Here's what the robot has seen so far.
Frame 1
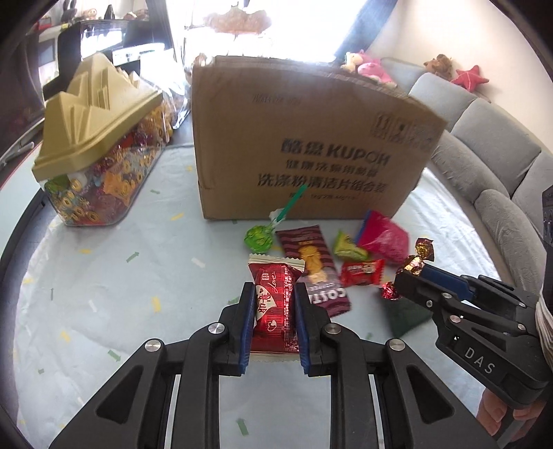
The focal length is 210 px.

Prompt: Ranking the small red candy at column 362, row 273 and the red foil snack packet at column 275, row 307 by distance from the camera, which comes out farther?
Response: small red candy

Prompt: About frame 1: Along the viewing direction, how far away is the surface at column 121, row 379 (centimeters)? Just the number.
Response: 4.4

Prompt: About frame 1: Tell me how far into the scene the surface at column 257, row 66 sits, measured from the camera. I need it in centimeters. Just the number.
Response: 10.2

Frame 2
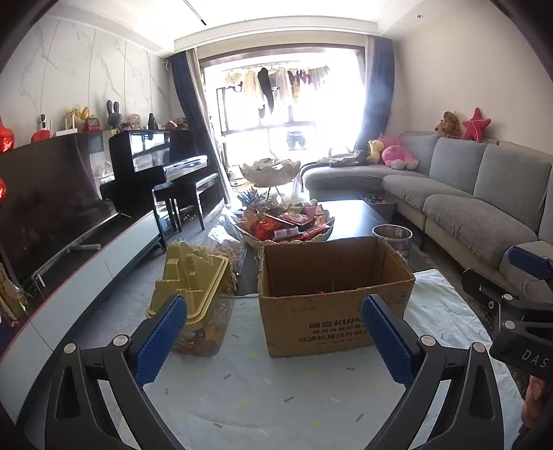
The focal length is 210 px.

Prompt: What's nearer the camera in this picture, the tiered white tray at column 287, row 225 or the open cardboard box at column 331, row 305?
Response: open cardboard box

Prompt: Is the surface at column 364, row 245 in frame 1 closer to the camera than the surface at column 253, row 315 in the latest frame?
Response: Yes

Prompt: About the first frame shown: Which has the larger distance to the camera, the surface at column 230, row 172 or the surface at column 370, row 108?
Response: surface at column 230, row 172

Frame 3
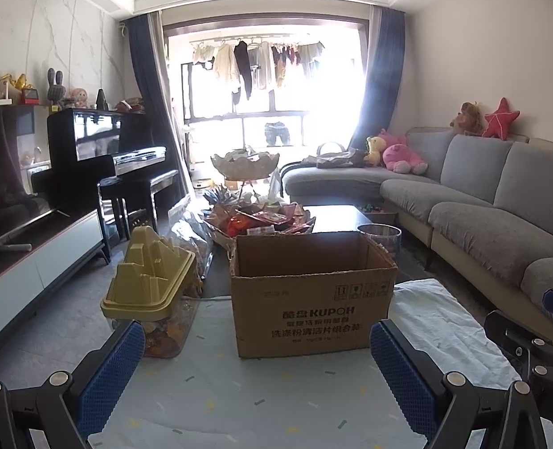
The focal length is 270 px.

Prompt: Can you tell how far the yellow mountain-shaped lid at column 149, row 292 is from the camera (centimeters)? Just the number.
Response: 36.4

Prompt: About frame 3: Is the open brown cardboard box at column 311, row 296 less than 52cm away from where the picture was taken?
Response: Yes

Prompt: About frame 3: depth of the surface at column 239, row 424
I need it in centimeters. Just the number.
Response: 27.5

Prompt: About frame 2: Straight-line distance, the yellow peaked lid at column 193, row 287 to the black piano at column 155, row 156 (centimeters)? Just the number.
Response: 196.0

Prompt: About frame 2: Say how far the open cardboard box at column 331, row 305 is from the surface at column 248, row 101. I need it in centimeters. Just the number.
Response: 358.1

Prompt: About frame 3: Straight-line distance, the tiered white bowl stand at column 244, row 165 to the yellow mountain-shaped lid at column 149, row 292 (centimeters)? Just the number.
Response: 42.0

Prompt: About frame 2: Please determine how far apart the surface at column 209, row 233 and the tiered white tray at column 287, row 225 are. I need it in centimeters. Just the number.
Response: 21.3

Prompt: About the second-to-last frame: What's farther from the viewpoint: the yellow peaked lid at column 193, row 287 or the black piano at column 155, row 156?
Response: black piano

